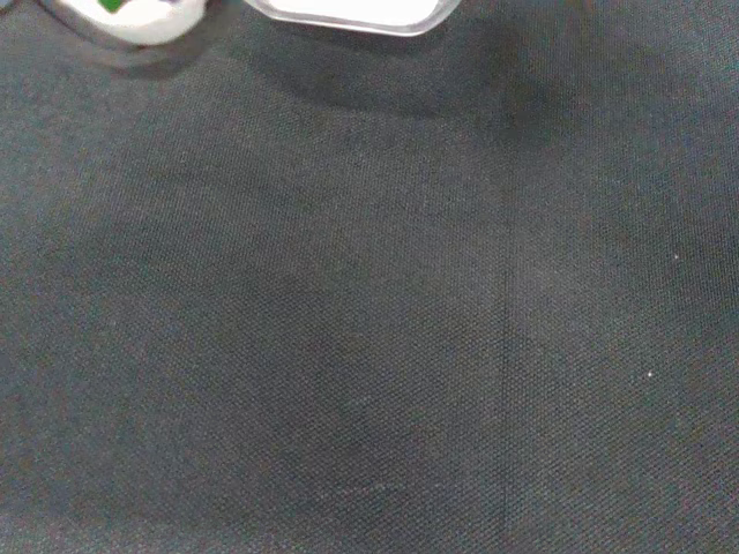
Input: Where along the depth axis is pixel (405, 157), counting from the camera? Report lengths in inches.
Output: Around 6.4in.
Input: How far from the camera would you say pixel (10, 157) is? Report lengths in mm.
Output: About 155mm from the camera.
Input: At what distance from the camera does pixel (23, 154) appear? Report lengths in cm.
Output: 15.6cm or so.
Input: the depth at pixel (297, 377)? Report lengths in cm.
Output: Close to 13.8cm.
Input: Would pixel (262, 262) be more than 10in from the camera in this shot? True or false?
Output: False
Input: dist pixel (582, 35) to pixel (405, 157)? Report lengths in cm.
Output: That's roughly 6.0cm.
